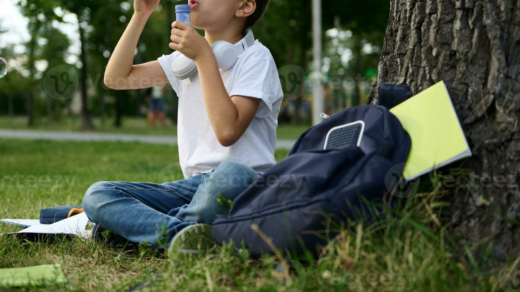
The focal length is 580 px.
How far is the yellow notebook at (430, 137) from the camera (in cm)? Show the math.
Edges: (412, 96), (439, 167)
True span ≈ 27.6 cm
Span in pixels = √((439 - 412)² + (167 - 96)²) = 76 px
Distance = focal length × true span / span in pixels = 580 × 27.6 / 76 = 210.6 cm
